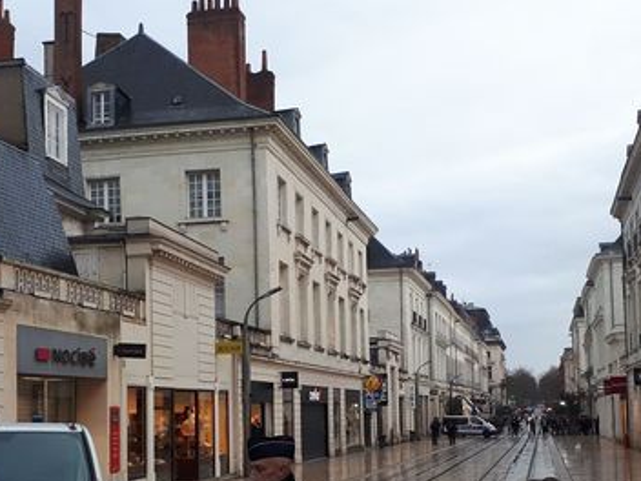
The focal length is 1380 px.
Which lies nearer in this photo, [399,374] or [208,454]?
[208,454]

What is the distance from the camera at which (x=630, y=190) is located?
5929 cm

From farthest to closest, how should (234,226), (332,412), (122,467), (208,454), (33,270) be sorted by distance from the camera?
(332,412), (234,226), (208,454), (122,467), (33,270)

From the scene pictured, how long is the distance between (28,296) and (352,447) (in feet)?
120

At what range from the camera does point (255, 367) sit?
41.1m

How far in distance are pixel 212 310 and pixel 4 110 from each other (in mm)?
7783

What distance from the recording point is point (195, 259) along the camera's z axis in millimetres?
32850

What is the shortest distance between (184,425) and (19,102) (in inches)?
339

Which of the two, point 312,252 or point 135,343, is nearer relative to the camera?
point 135,343

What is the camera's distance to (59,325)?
2493cm

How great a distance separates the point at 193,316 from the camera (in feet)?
110

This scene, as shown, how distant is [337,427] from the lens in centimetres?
5537

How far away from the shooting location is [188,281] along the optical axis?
33.0m

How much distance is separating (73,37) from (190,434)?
16556 mm

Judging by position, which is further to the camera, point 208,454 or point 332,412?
point 332,412

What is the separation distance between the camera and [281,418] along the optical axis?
44078 mm

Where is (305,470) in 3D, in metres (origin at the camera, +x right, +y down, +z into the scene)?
(-0.47, 6.91, 41.45)

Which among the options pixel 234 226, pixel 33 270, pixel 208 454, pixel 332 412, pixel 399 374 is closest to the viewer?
pixel 33 270

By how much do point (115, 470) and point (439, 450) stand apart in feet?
110

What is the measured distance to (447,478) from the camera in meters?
36.2

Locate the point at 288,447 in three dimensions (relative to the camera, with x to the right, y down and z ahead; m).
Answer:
(-0.14, 0.92, 6.12)

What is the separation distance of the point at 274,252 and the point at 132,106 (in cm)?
720

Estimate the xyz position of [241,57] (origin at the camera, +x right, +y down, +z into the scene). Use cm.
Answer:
(-279, -645, 4844)
